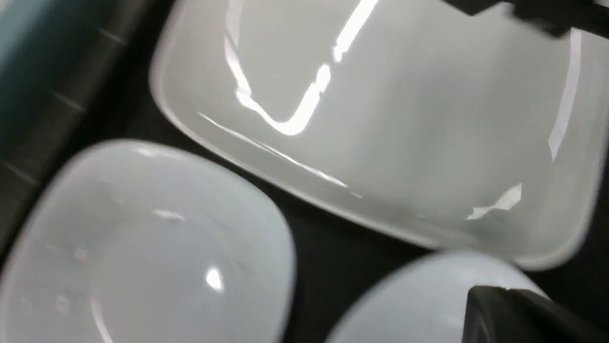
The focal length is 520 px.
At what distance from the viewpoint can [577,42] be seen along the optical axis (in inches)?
12.58

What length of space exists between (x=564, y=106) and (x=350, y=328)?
18.3 cm

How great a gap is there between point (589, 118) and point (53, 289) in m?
0.302

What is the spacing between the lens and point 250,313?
25.5 centimetres

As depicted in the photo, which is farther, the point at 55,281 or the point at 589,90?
the point at 589,90

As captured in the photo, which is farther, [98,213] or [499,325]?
[98,213]

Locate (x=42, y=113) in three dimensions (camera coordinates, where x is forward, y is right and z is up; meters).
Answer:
(0.303, -0.150, 0.033)

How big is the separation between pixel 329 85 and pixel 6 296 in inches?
7.76

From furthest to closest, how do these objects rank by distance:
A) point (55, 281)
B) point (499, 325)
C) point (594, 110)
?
point (594, 110)
point (55, 281)
point (499, 325)

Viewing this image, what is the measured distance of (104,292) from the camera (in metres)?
0.263

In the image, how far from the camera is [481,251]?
0.890ft

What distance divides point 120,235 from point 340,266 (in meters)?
0.116

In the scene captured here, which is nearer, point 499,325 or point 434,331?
point 499,325

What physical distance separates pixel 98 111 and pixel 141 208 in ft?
0.212

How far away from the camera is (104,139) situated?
11.54 inches

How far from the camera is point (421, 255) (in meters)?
0.277

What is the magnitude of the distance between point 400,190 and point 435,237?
1.28 inches

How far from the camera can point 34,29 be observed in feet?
0.760

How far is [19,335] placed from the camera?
236 mm

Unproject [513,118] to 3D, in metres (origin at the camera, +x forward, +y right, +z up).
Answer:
(0.304, 0.121, 0.031)

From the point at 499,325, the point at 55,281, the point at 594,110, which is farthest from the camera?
the point at 594,110

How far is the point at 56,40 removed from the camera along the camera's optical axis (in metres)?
0.276

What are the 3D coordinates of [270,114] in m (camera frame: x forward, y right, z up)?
(0.301, -0.020, 0.033)
